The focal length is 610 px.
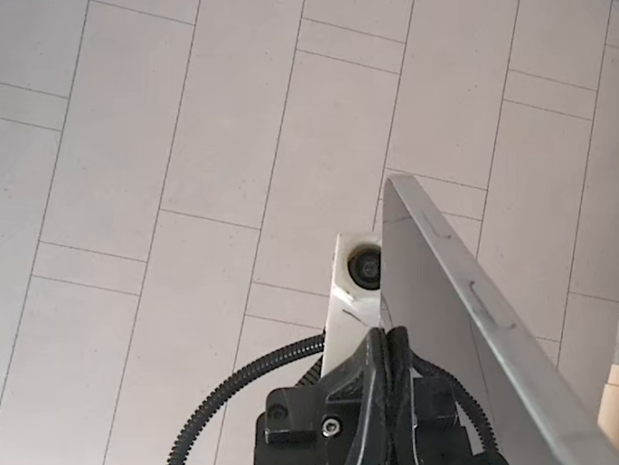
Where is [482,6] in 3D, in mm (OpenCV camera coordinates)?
(222, -266, 769)

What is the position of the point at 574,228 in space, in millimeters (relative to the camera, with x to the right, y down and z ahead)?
(333, -4, 717)

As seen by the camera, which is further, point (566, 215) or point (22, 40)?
point (22, 40)

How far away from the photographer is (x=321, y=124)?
2.519 feet

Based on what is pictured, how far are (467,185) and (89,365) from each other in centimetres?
47.5

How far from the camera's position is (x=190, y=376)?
2.423 ft

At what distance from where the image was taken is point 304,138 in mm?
767

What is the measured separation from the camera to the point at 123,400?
0.74 meters

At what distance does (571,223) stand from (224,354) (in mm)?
444

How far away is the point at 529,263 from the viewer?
0.72 metres

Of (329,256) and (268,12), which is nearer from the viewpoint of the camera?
(329,256)

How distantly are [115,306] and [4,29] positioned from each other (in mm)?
321

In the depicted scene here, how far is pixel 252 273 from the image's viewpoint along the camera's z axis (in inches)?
29.51

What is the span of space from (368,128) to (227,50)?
185 mm

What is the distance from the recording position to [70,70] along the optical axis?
806 mm

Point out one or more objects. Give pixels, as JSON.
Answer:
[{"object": "phone", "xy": [523, 422]}]

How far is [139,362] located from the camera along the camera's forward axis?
2.453 ft
